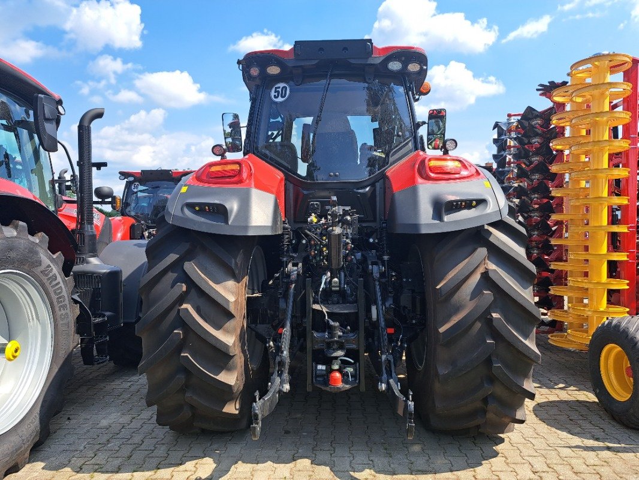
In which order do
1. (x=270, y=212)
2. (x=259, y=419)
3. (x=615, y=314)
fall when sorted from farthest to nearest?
1. (x=615, y=314)
2. (x=270, y=212)
3. (x=259, y=419)

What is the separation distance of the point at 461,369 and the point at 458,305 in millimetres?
336

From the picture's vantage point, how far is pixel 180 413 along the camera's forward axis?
2.68 m

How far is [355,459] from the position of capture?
8.77 ft

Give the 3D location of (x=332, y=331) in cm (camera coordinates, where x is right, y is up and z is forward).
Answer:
(8, -52, 274)

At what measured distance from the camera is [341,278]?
118 inches

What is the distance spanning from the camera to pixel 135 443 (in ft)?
9.59

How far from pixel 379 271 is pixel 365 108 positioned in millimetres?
1418

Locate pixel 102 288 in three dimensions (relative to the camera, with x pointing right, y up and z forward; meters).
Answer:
(-1.70, -0.38, 3.76)

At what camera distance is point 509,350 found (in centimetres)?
254

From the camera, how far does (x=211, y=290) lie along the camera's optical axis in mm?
2562

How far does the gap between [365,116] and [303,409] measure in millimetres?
2238

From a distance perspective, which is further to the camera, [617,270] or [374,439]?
[617,270]

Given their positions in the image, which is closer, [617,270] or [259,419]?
[259,419]

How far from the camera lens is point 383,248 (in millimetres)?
3221

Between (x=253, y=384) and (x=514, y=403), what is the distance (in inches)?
60.3

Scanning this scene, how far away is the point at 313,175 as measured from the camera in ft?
11.9

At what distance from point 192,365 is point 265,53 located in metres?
2.47

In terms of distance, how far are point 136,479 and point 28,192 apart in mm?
1957

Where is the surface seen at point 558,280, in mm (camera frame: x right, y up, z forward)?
(2910, -492, 5840)

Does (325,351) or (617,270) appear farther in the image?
(617,270)

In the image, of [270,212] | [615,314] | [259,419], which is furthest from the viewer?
[615,314]

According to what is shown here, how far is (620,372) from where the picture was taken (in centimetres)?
339
